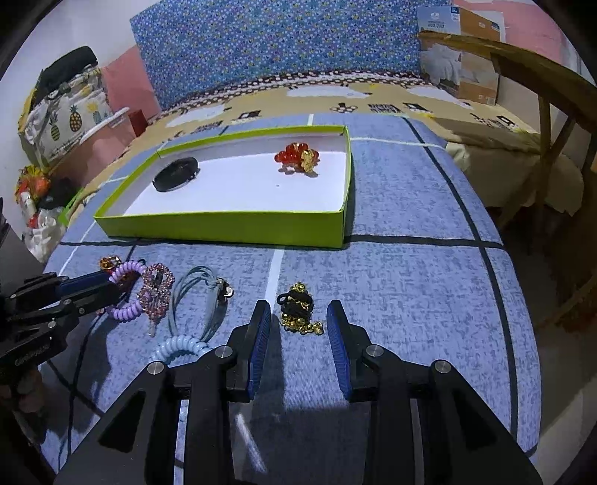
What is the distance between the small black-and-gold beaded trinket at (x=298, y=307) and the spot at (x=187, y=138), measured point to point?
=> 41.1 cm
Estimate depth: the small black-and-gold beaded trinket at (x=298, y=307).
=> 12.2 cm
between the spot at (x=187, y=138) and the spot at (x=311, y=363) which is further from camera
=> the spot at (x=187, y=138)
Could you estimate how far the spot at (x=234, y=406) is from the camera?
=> 9.6 cm
